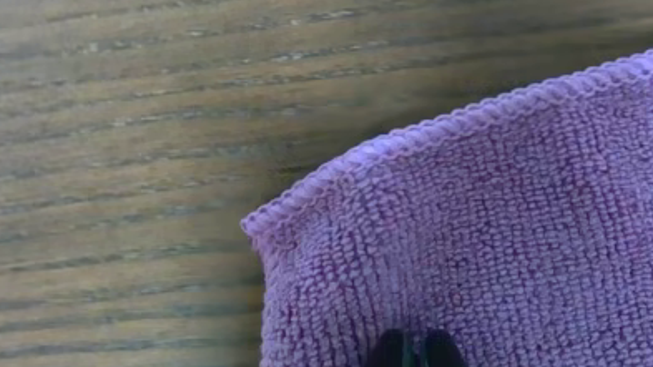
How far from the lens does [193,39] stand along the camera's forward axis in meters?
0.12

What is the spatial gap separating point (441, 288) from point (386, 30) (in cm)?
5.1

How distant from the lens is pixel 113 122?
0.12 metres

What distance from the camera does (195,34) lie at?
115mm

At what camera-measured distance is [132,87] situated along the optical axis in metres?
0.12

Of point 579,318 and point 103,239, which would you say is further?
point 103,239

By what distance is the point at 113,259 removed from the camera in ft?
0.37

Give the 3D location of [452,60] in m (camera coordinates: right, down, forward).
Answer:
(0.025, -0.024, 0.104)

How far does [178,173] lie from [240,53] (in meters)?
0.03

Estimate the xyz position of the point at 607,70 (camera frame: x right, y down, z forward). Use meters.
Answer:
(0.052, -0.021, 0.093)

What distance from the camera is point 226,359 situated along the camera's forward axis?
0.11 metres

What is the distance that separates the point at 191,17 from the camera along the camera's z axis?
4.53 inches

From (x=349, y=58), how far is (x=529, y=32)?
0.04 meters

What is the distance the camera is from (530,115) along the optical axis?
0.10m

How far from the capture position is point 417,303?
0.319 feet

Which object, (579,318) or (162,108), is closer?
(579,318)

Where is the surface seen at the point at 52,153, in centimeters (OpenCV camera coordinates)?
(-5.4, -0.6, 11.7)

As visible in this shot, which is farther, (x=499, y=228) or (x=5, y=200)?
(x=5, y=200)

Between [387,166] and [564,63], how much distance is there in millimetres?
40

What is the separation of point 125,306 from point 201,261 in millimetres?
17
